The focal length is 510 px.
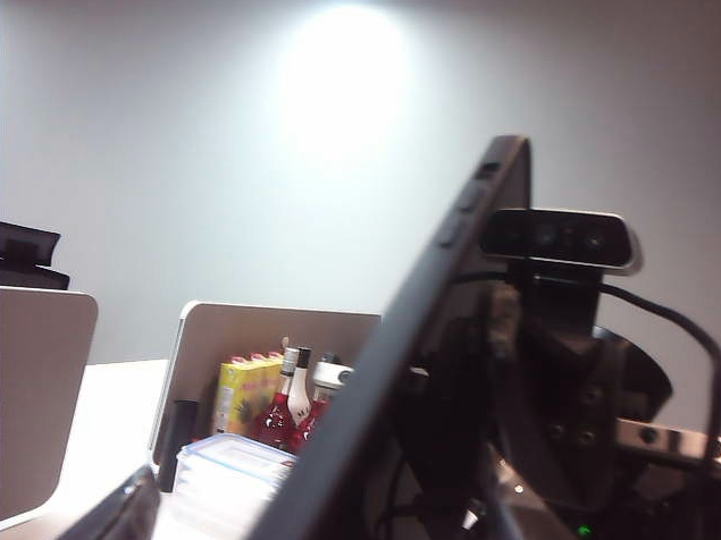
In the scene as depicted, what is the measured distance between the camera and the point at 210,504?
83.5cm

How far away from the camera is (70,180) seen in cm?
315.1

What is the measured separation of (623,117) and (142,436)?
79.36 inches

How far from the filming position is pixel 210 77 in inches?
109.87

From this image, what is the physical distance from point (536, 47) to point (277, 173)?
1315mm

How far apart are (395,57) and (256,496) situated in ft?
6.962

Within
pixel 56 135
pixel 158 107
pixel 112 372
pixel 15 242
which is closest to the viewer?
pixel 112 372

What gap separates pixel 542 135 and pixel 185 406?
1.793 meters

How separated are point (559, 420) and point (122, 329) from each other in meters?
3.088

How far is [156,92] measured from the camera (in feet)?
9.607

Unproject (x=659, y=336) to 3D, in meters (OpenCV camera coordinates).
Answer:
(1.106, 0.246, 1.898)

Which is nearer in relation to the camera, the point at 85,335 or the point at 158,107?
the point at 85,335

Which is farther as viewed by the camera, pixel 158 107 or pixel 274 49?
pixel 158 107

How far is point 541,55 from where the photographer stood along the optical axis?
7.141 ft

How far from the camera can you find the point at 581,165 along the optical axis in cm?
207.7

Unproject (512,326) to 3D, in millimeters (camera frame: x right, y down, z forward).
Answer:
(43, 16, 144)

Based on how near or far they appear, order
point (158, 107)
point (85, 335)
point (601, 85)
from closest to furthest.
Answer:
point (85, 335) < point (601, 85) < point (158, 107)

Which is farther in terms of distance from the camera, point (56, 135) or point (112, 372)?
point (56, 135)

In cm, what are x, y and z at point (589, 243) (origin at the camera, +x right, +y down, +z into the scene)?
(10.0, -1.2, 22.4)

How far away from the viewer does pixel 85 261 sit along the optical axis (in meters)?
3.062

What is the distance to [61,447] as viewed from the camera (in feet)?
2.561

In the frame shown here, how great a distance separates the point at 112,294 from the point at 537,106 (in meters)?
2.438

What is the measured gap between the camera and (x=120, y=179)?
118.09 inches
